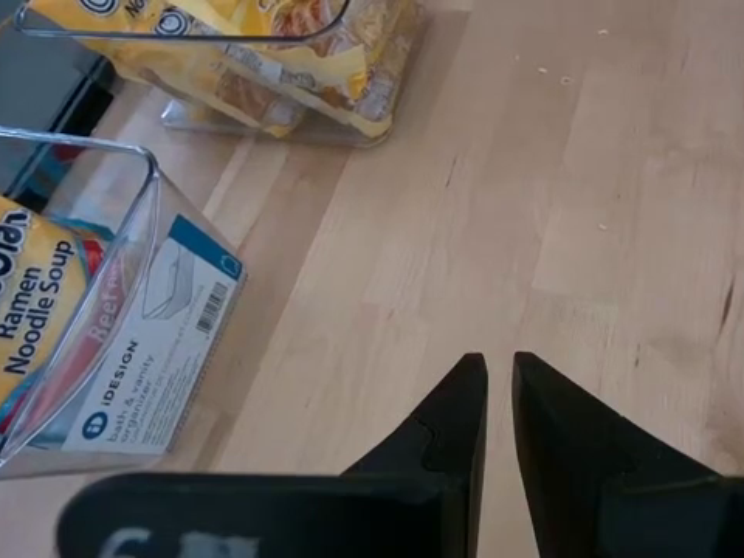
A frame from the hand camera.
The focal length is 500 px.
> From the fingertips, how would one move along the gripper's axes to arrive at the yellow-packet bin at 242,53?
126 millimetres left, 82 millimetres up and 209 millimetres forward, relative to the hand.
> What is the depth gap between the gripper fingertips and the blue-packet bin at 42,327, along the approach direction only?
That'd be 121 millimetres.
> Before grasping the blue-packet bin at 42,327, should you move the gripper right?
No.
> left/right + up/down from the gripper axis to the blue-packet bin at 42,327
The in-plane displacement from the gripper axis to the blue-packet bin at 42,327 amounts to 207 millimetres left and 46 millimetres down.
